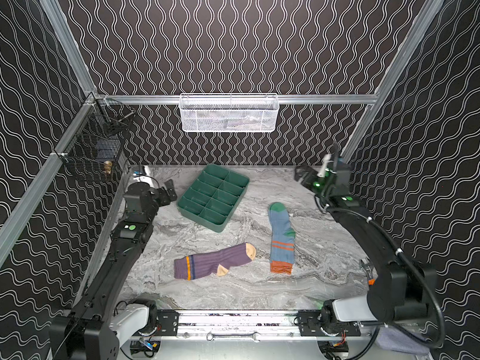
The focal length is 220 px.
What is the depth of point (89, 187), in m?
0.93
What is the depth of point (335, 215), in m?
0.61
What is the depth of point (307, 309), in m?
0.79
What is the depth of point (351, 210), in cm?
57.4
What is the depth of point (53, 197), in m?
0.73
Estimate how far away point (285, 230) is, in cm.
98.3
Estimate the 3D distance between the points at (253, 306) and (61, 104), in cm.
97.4
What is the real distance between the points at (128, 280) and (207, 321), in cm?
33.4
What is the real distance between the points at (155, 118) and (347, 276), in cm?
105.1
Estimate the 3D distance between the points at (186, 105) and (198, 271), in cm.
68.3
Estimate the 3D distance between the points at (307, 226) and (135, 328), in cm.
76.2
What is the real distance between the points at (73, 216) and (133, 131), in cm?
48.6
